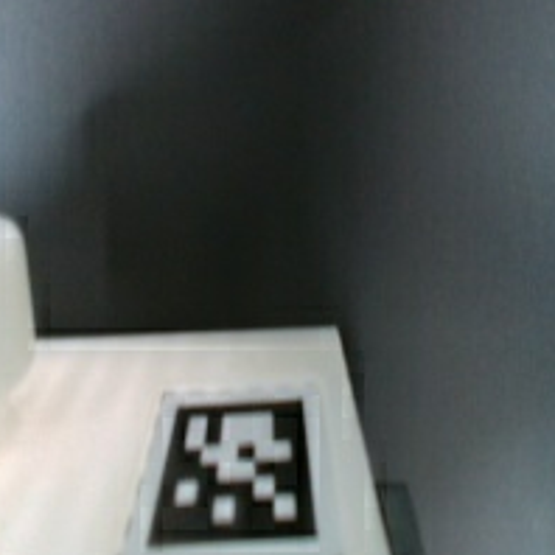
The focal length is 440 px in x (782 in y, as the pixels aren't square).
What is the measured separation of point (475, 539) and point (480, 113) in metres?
0.053

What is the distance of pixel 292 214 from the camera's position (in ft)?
0.274

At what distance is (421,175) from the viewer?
8.3cm

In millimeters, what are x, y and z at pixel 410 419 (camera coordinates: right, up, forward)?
(28, -17, 92)

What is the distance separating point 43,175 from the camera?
0.082 metres

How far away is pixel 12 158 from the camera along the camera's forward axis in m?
0.082

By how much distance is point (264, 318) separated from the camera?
87 millimetres

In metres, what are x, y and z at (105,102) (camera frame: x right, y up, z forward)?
(-0.031, 0.018, 0.080)

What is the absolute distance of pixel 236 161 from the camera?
0.082 meters

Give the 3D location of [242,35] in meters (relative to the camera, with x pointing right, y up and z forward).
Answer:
(-0.006, 0.024, 0.078)

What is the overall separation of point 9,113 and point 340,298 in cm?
6.4

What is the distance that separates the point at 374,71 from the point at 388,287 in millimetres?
23

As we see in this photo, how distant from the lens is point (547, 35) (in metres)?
0.079

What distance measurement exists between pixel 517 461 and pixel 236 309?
6.3 centimetres

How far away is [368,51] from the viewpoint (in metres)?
0.079

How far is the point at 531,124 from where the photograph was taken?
0.081 metres

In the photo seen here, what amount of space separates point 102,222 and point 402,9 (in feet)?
0.193

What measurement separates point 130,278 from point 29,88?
26 mm
